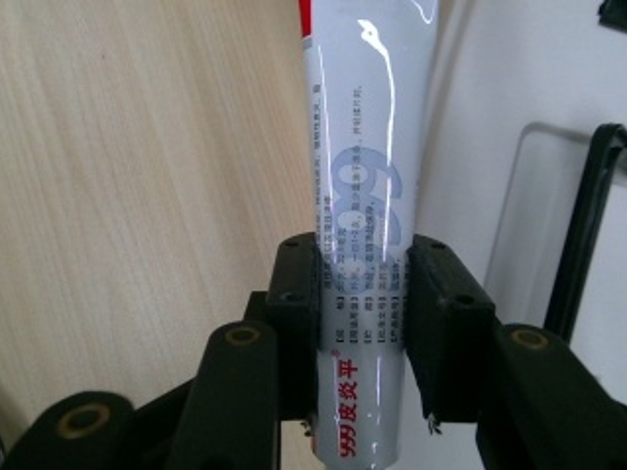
Estimate depth: the white tube located at 364,177. (Unit: m) Reply in plain English.
The image puts the white tube located at 364,177 at a depth of 0.090 m.
Which would the camera see as farther away: pixel 582,211 or the lid located at 541,195? Reply in plain English.
Checking pixel 582,211 against the lid located at 541,195, the farther from the camera turns out to be the lid located at 541,195.
The black handle located at 590,223 to pixel 582,211, how far, in m? Reply in plain English.
The distance of the black handle located at 590,223 from pixel 582,211 is about 0.005 m.
Next, the distance between pixel 543,335 and the white tube located at 364,177. (Unit: m) Reply in plain English.
As the crow flies, pixel 543,335 to the white tube located at 364,177 is 0.044 m.
pixel 543,335 vs the black handle located at 590,223, which is further away
Reply in plain English.
When pixel 543,335 and the black handle located at 590,223 are compared by camera distance, the farther is the black handle located at 590,223.
Need depth of pixel 445,107 from the camera. (Unit: m) Reply in plain English.
The camera sees pixel 445,107 at a depth of 0.175 m.
Looking at this photo, what's the depth of pixel 508,301, in m? Reply in plain English.
Along the camera's viewing axis, pixel 508,301 is 0.185 m out.
How much distance separates the camera from pixel 433,356, in m? Reply in plain English.
The z-distance from the camera to pixel 433,356 is 0.078 m.
